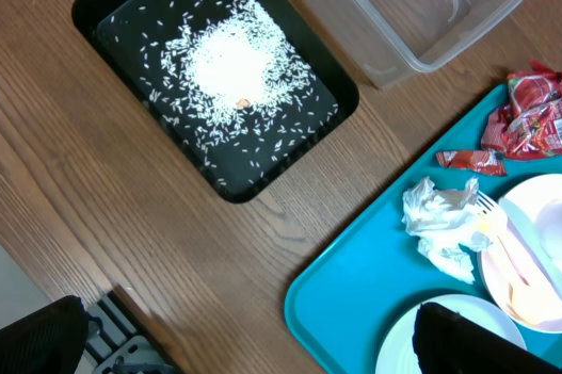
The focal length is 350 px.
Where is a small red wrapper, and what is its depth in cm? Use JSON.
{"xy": [479, 161], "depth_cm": 39.2}
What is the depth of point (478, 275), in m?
0.41
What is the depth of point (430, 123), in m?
0.41
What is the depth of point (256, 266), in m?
0.40
